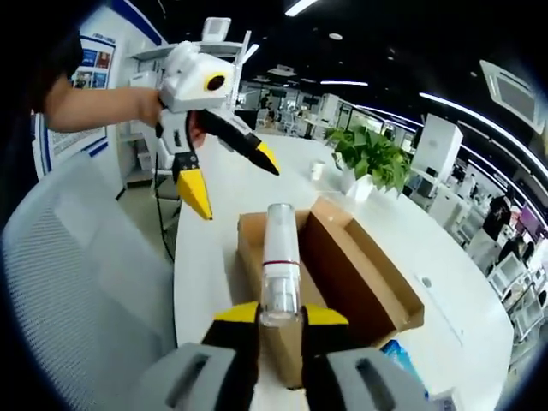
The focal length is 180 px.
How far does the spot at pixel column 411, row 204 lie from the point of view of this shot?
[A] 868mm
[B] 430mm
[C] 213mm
A
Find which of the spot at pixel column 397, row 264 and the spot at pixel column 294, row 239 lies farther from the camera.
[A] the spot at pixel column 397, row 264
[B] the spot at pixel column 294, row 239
A
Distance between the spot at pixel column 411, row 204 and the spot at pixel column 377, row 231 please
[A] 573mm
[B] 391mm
A
